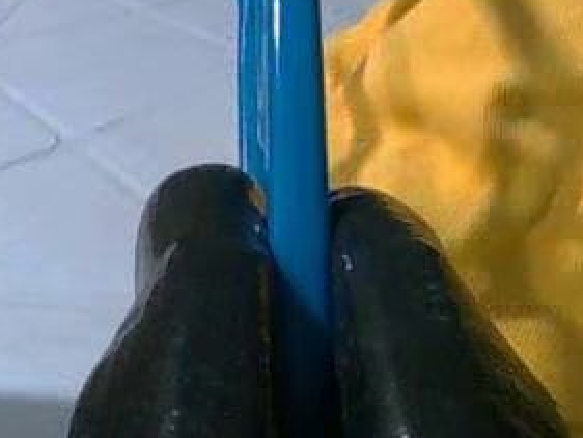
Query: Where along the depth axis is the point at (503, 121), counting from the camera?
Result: Approximately 180 millimeters.
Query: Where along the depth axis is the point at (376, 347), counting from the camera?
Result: Approximately 67 millimeters.
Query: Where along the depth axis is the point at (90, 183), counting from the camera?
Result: Approximately 285 millimeters.
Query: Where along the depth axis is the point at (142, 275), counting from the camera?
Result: Approximately 87 millimeters.
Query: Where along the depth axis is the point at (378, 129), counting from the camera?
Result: Approximately 211 millimeters.
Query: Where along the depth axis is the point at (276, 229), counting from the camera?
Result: Approximately 80 millimeters.
